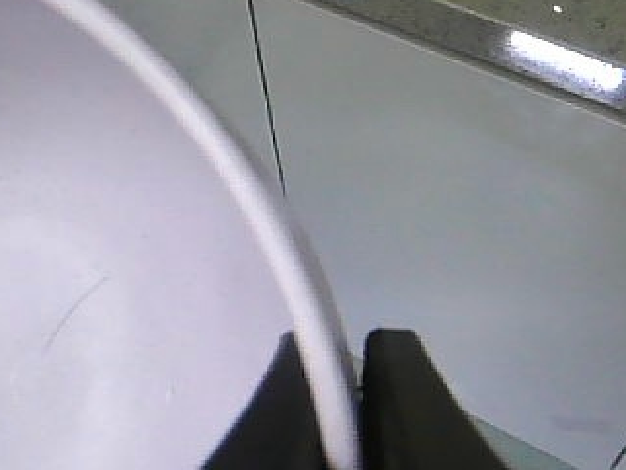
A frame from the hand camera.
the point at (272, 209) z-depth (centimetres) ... 11.1
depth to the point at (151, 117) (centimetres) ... 14.0
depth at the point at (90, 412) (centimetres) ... 16.3
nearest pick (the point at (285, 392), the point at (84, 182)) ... point at (285, 392)
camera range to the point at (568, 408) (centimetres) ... 103.6
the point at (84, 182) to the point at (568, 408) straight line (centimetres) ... 95.4
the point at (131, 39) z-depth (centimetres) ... 11.4
